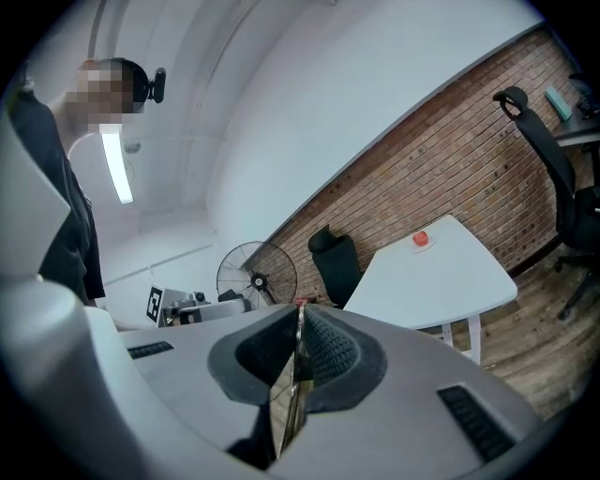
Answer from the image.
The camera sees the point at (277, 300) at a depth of 1.40 m.
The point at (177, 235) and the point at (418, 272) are 3.42 m apart.
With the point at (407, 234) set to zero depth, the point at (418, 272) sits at -0.44 m.
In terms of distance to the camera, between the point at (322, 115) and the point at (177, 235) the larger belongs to the point at (177, 235).
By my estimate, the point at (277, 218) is 1.54 m from the camera.
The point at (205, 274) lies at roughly 2.36 m from the camera.
